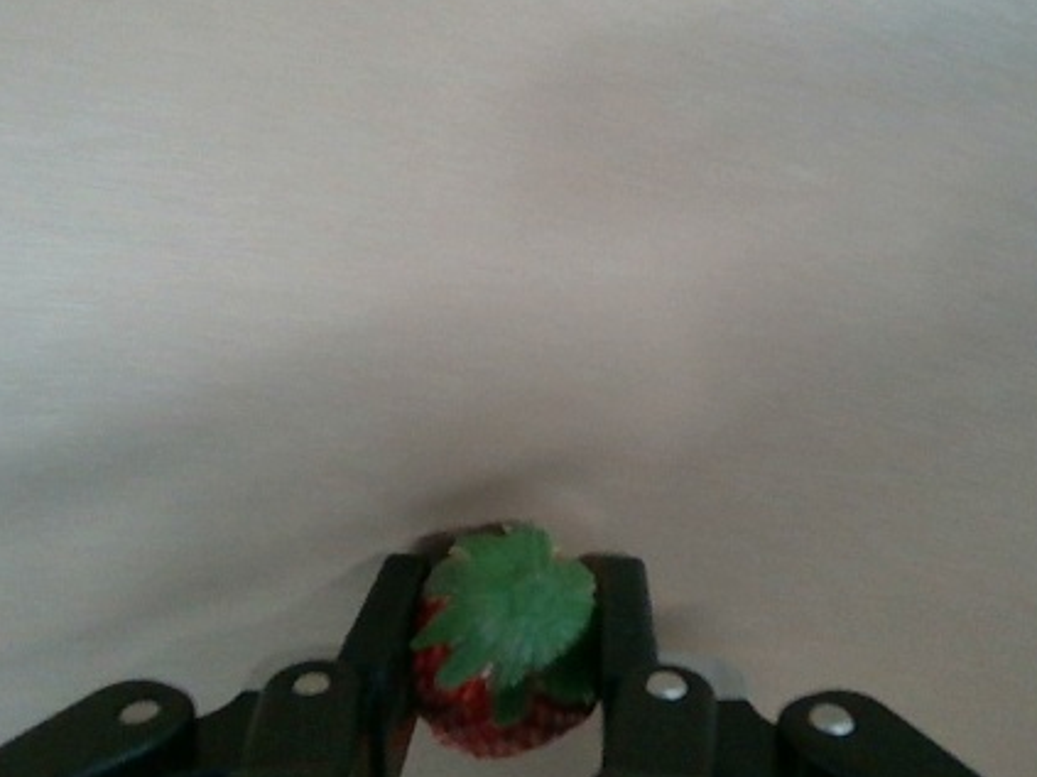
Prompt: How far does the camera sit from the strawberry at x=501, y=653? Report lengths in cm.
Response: 13.0

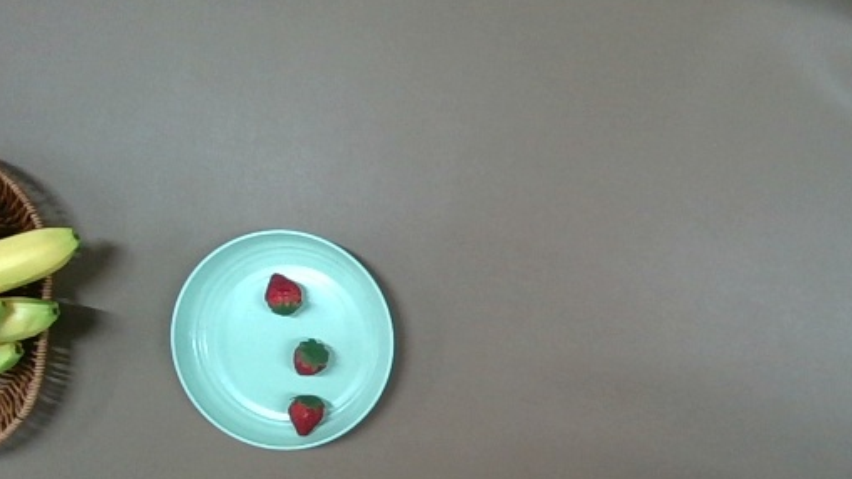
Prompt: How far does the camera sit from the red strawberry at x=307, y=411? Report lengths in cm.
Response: 58.2

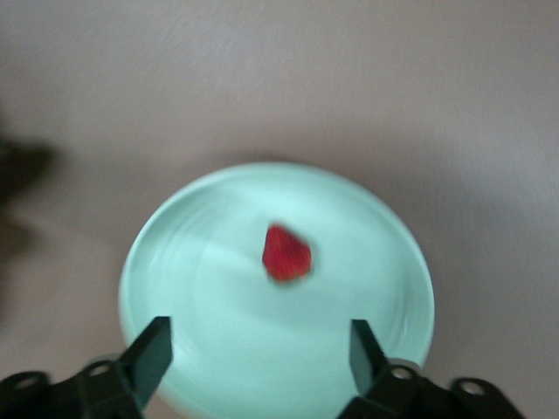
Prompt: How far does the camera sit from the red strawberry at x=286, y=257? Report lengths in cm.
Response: 20.1

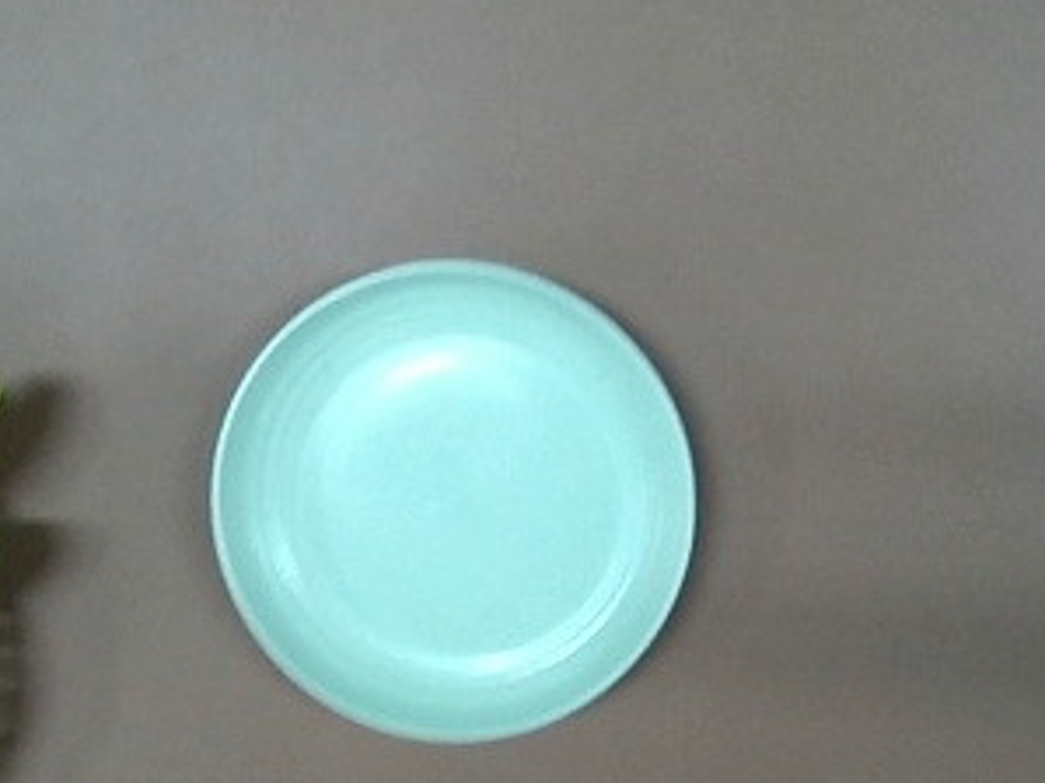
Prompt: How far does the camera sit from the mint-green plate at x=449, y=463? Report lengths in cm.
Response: 57.5

